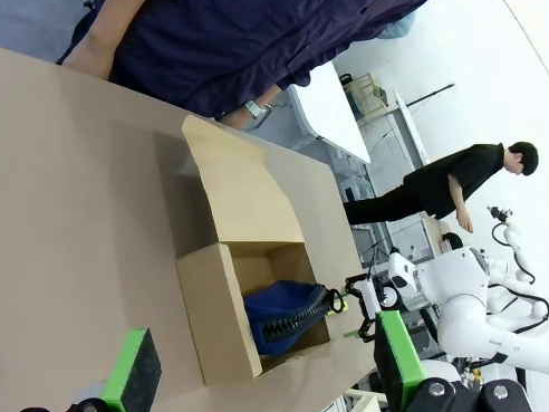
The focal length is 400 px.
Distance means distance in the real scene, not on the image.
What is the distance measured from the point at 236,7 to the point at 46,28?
4.439 ft

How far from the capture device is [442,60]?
4.01 metres

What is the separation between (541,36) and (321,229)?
13.016ft

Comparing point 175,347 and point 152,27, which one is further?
point 152,27

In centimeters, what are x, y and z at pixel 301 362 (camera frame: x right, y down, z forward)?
(5.3, 29.5, 72.6)

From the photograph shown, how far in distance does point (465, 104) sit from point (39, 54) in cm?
388.8

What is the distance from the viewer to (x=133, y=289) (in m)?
0.47

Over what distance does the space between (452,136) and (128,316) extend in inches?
162.87

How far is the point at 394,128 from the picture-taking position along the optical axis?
4210 mm

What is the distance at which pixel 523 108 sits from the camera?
11.402 ft

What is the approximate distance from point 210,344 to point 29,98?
39.9cm

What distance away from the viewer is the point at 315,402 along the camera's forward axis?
2.338 ft

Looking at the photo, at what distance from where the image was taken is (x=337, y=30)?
70.2 cm

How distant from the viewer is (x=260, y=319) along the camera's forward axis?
49.6cm

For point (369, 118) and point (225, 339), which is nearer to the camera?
point (225, 339)

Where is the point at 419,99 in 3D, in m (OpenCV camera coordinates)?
(1.583, -1.160, 4.142)

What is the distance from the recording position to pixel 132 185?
53.6cm

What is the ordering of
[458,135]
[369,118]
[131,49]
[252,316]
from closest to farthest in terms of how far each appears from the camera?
[252,316]
[131,49]
[458,135]
[369,118]

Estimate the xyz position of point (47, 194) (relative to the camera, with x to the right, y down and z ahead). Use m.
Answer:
(-0.261, -0.014, 0.415)

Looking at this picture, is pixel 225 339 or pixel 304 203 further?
pixel 304 203

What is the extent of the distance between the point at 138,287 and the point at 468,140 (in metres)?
4.09

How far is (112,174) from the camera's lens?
0.51m

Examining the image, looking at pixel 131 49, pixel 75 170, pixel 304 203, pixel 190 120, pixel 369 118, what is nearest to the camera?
pixel 75 170
